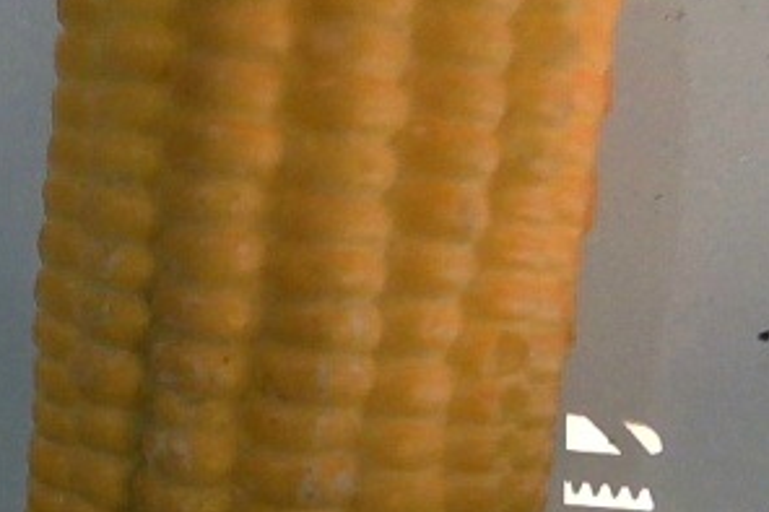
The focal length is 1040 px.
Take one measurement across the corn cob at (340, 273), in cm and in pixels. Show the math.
Actual size: about 4.3 cm
Endpoints: (41, 253), (577, 290)
Size in the image = sqrt((577 - 41)^2 + (290 - 253)^2) = 537 px
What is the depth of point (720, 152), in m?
0.119
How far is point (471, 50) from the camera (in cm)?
7.2
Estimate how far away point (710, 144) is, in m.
0.119
